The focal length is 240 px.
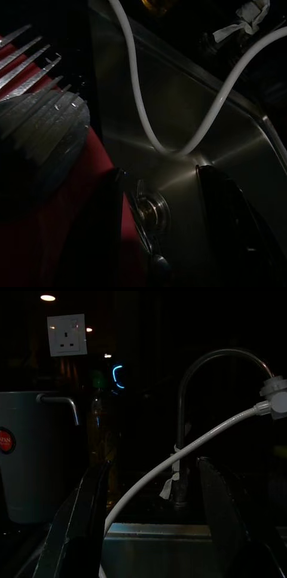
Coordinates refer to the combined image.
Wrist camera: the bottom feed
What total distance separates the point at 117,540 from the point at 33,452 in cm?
22.2

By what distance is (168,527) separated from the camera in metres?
0.46

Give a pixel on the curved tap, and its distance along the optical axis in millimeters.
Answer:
(181, 410), 460 millimeters

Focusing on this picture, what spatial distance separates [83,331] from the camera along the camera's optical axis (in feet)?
1.66

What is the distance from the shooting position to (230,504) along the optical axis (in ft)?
0.25

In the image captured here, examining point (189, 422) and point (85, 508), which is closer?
point (85, 508)

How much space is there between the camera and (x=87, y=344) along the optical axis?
0.51 metres

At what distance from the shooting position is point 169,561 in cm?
44.1

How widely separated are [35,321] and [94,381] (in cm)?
19.8

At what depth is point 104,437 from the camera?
464 millimetres

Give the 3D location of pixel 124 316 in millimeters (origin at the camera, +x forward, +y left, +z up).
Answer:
(496, 40, 242)

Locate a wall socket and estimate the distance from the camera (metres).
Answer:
[67, 334], 0.509 metres

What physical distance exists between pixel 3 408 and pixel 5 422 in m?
0.02

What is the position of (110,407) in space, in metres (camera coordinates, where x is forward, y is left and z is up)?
(0.477, 0.064, 0.054)

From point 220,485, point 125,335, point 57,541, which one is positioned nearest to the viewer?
point 57,541

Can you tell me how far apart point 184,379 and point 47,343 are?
307 mm

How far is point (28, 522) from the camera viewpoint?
443 mm

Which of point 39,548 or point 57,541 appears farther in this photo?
point 39,548

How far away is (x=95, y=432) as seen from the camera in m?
0.46
